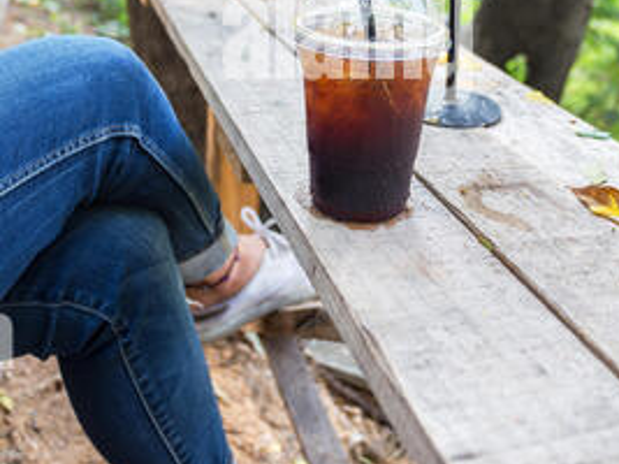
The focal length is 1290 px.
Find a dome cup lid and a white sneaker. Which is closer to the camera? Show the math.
Dome cup lid: at (388, 10), depth ≈ 80.8 cm
White sneaker: at (260, 286), depth ≈ 120.7 cm
Comparison: 80.8 < 120.7
Closer: dome cup lid
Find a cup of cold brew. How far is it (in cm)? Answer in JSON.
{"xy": [365, 89], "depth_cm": 78.4}
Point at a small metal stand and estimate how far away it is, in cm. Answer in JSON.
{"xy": [450, 98], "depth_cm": 100.1}
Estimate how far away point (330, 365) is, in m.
1.634
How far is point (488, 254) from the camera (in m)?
0.788
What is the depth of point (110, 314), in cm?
90.1
